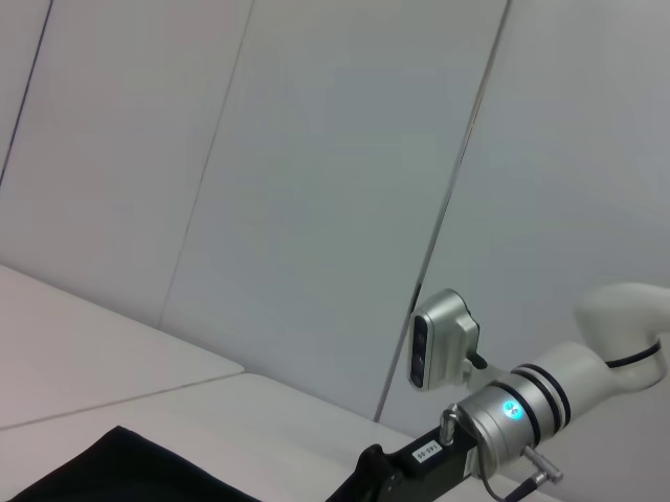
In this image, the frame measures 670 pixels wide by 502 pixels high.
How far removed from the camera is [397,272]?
2.895 feet

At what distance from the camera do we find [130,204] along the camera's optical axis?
3.354 ft

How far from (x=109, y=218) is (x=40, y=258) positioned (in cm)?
15.0

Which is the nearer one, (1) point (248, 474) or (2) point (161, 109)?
(1) point (248, 474)

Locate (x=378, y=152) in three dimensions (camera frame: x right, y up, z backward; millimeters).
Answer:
(71, 145, -896)

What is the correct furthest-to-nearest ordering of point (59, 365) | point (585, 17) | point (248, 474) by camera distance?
point (585, 17)
point (59, 365)
point (248, 474)

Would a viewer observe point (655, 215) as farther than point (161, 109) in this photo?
No

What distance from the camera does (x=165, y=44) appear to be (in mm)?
1008

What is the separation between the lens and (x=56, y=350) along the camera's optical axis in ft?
2.487

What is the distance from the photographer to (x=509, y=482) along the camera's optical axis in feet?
2.617

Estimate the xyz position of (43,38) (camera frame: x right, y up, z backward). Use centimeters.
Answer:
(-47.6, 36.4, -107.9)

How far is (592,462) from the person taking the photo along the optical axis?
2.609ft

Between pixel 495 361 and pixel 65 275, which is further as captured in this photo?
pixel 65 275

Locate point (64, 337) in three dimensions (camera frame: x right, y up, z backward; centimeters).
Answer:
(-33.5, -10.5, -81.9)

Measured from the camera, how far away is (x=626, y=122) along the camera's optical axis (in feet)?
2.607

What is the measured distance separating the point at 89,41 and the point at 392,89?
518mm

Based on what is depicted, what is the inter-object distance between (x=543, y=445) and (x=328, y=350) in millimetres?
308

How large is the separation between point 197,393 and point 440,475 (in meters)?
0.392

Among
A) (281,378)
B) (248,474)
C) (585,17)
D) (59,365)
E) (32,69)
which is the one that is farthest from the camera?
(32,69)

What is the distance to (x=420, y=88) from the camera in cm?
87.9

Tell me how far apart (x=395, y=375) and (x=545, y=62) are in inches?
18.04

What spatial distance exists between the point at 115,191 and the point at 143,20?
27.6cm

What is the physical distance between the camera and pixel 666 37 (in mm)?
783
